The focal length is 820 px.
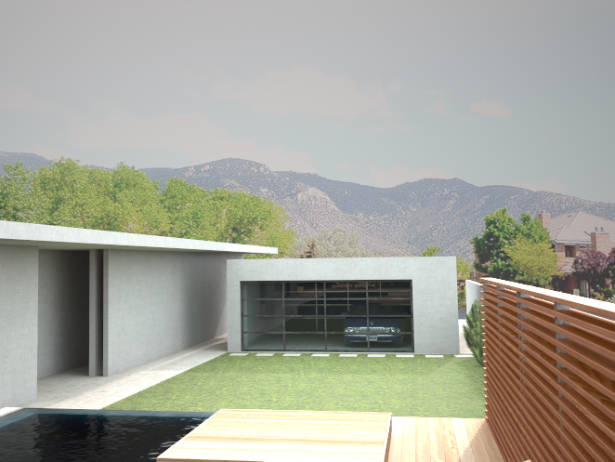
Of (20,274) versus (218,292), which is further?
(218,292)

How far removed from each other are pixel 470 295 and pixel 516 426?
1089 inches

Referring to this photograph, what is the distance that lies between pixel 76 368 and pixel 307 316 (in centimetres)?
717

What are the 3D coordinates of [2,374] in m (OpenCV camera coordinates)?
(-5.33, 2.51, 14.18)

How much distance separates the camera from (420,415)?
14.2 m

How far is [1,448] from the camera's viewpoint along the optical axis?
349 inches

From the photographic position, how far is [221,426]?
8.82m

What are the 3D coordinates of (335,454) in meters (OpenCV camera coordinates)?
(0.25, 2.00, 7.54)

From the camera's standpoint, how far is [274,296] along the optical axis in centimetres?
2495

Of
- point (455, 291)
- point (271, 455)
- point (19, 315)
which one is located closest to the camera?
point (271, 455)

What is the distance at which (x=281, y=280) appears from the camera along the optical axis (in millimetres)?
24787

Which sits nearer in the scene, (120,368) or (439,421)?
(439,421)

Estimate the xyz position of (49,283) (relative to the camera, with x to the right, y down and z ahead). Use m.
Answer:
(-6.19, 1.28, 19.42)

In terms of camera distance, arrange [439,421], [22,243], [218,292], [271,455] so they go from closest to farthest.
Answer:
[271,455]
[439,421]
[22,243]
[218,292]

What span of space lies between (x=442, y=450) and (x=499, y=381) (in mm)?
926

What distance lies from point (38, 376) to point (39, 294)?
1873 mm

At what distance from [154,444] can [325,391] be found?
8.12 meters

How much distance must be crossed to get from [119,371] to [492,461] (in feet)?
43.6

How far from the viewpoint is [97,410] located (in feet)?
36.7

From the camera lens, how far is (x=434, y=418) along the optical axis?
10.5 m

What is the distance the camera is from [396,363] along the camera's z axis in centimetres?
2196

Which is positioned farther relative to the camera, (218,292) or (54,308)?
(218,292)

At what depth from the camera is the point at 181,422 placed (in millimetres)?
10329
